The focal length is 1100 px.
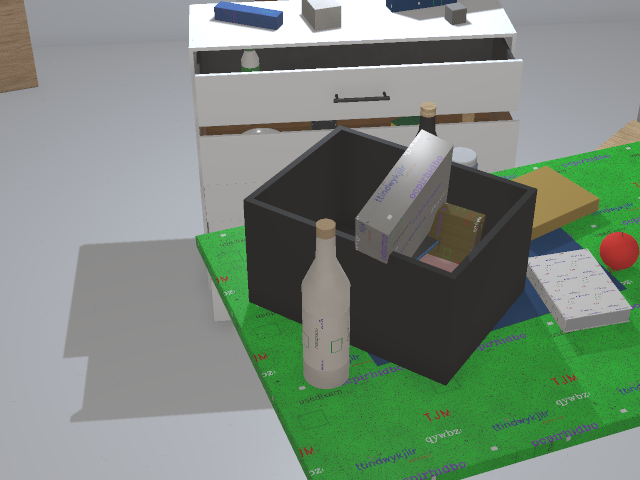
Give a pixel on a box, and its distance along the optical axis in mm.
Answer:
(406, 200), 1690 mm

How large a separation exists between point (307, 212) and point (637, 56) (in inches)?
120.69

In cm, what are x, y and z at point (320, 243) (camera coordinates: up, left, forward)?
(-0.5, -0.1, 165.1)

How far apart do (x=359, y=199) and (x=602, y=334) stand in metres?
0.518

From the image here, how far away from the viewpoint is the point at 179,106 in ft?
14.226

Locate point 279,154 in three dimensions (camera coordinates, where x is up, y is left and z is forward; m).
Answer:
(0.227, 0.108, 2.917)

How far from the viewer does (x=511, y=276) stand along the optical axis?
6.241ft

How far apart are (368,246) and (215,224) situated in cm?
155.5

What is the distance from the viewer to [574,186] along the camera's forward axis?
2.221m

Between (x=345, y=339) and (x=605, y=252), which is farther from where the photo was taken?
(x=605, y=252)

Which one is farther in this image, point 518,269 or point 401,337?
point 518,269

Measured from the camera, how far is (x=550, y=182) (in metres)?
2.234

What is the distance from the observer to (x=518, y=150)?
4048 millimetres

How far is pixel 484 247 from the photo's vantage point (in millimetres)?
1733

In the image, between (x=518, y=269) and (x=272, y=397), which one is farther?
(x=518, y=269)

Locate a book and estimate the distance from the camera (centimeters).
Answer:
(577, 290), 194.6 centimeters

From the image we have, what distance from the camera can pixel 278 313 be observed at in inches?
76.49

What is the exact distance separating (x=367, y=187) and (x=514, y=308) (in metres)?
0.358

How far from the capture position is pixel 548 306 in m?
1.947
